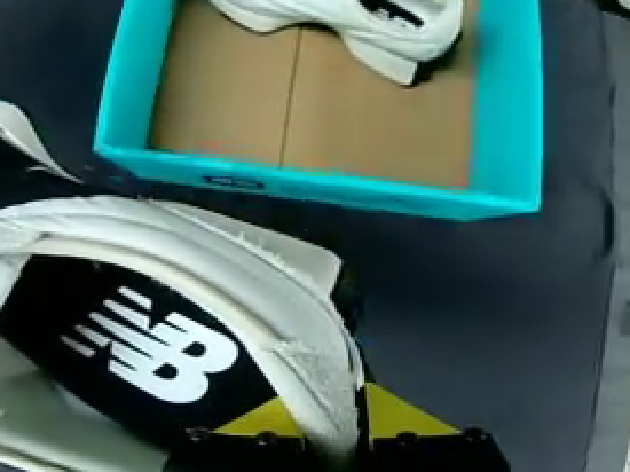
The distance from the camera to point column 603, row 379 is 0.545 metres.
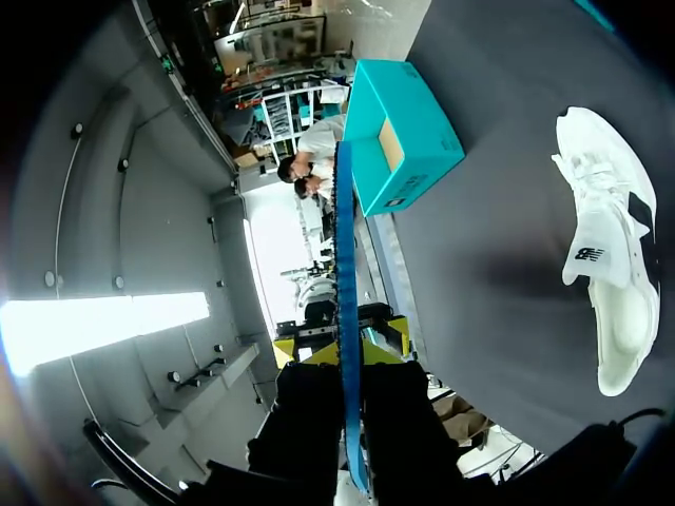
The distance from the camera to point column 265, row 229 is 4.632 metres.
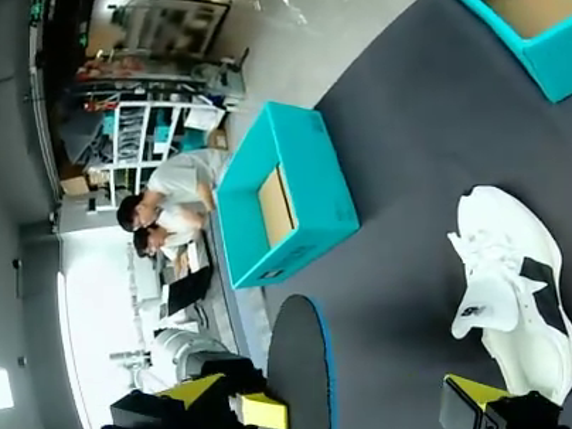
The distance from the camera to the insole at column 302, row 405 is 0.171 metres.
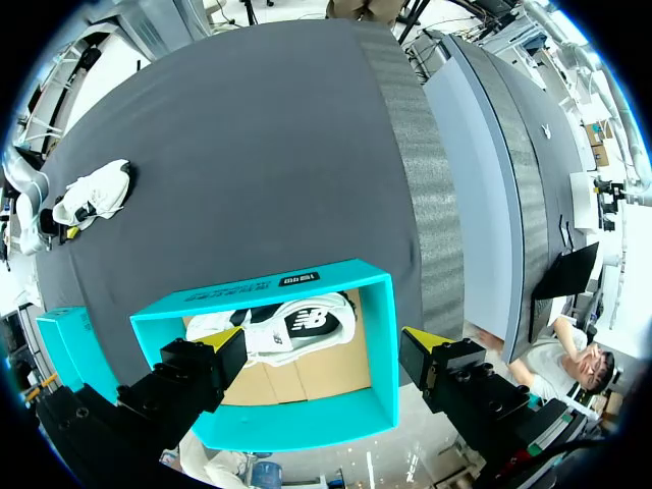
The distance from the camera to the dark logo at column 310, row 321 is 0.324 metres.
